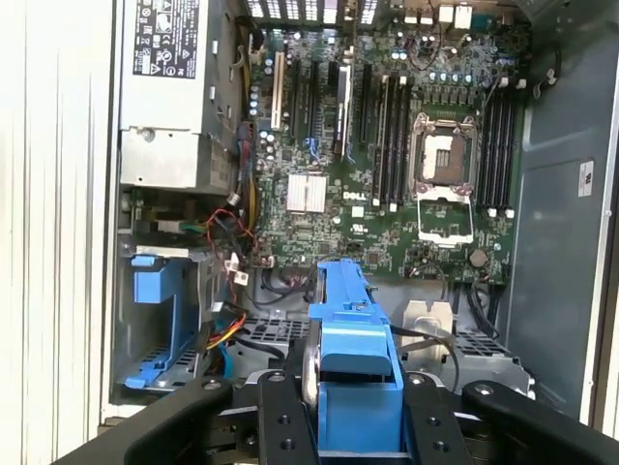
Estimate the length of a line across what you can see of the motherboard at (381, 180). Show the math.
True span: about 29.8 cm
Endpoints: (376, 275), (392, 22)
Apparent span = sqrt((392 - 376)^2 + (275 - 22)^2) = 254 px
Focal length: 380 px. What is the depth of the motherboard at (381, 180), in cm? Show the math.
Depth = focal length * true span / apparent span = 380 * 29.8 / 254 = 44.6 cm
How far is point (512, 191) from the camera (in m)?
0.457
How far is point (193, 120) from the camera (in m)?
0.308
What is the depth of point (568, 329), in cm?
34.7
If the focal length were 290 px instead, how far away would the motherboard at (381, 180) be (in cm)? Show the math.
Depth = focal length * true span / apparent span = 290 * 29.8 / 254 = 34.0 cm
